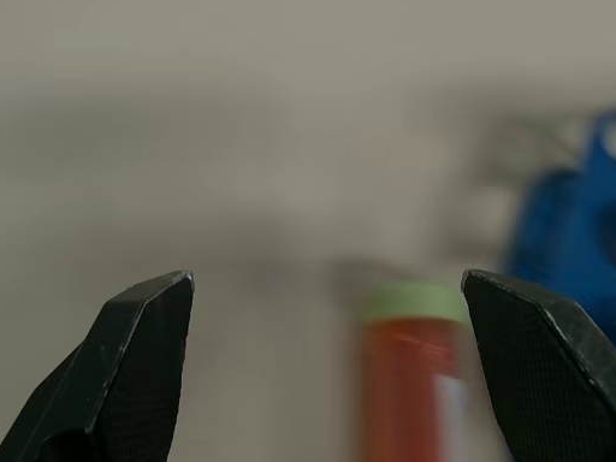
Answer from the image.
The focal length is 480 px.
Prompt: Find the distance between the tube at (408, 424) and the camera. [mm] Roughly is fine. Just the number.
Response: 153

Prompt: the point at (398, 434) further from lens than the point at (514, 311)
(Y/N)
Response: Y

Prompt: How far does the point at (113, 396) lie from the point of view of this shot (mm)? Roughly is fine. Just the number.
Response: 61

Prompt: Of the point at (161, 353) and the point at (48, 407), which lies nearer to the camera?
Response: point at (48, 407)

Prompt: Check whether the distance from the camera to the point at (158, 436) exceeds 60 millimeters. (Y/N)
Response: Y

Prompt: What distance is there between the point at (161, 353) and the tube at (408, 424) (mm)? Roughly is fine. Just the number.
Response: 103

Prompt: Estimate the distance between the camera and the point at (47, 390). [mm] Roughly is fine. Just the number.
Response: 61

